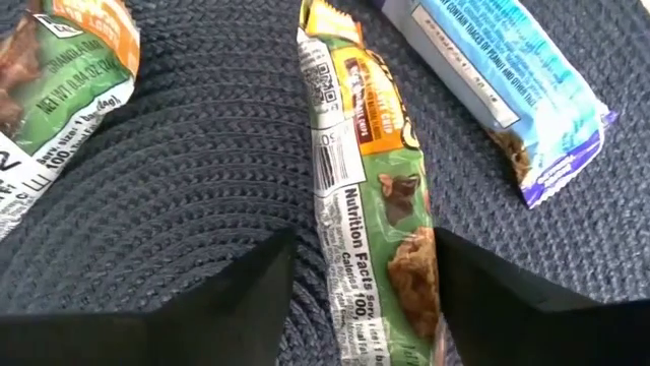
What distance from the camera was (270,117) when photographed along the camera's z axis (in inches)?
4.34

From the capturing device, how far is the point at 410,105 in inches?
4.18

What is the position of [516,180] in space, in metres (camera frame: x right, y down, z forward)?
(0.062, -0.001, 0.108)

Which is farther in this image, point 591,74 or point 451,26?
point 591,74

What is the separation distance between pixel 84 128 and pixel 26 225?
0.139ft

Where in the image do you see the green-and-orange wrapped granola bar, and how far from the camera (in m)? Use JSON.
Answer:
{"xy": [371, 193], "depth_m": 0.079}

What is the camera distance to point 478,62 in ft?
0.289

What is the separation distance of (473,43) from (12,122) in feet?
0.384

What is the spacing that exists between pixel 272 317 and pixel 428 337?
3.8 cm

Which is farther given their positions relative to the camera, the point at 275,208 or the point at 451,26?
the point at 275,208

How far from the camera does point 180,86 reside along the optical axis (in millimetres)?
107

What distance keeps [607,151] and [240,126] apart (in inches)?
4.96

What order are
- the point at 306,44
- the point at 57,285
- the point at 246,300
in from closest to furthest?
1. the point at 246,300
2. the point at 306,44
3. the point at 57,285

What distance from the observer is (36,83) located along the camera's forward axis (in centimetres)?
7.9

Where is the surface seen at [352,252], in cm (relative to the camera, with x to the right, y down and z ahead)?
(0.6, 1.7, 8.1)

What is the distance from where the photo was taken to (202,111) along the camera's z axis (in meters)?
0.109

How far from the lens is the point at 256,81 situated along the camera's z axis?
110 mm

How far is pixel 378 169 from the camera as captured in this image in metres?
0.079
